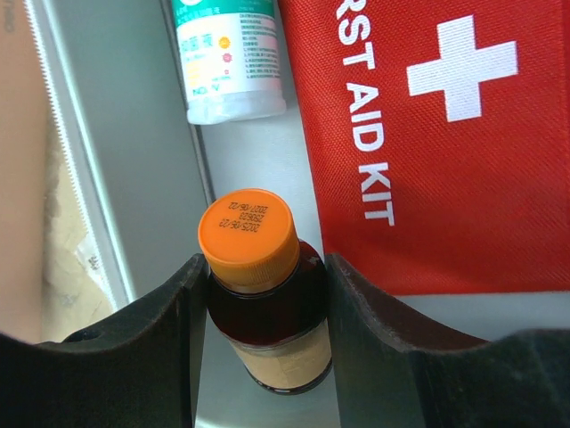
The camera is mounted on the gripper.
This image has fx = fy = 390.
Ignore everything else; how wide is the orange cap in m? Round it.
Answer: 0.03 m.
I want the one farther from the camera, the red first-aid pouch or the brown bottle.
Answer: The red first-aid pouch.
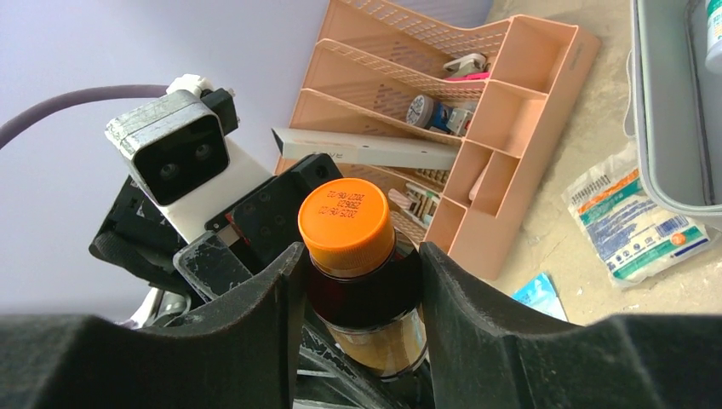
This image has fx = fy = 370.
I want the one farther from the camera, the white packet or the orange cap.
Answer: The white packet.
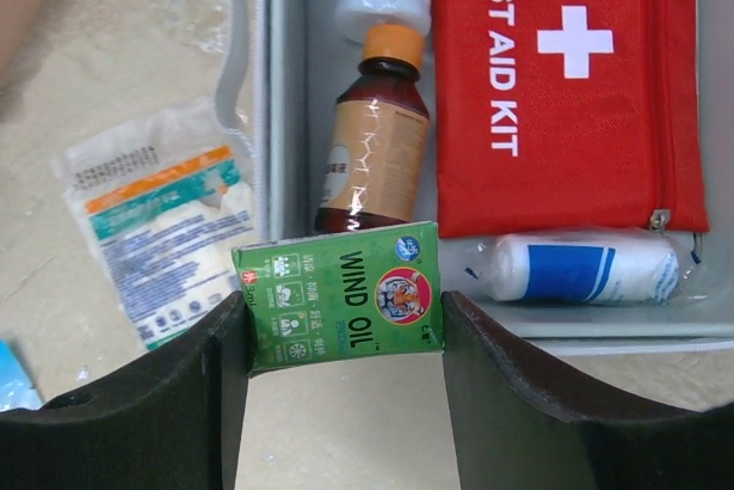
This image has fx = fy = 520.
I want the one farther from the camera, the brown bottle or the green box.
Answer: The brown bottle.
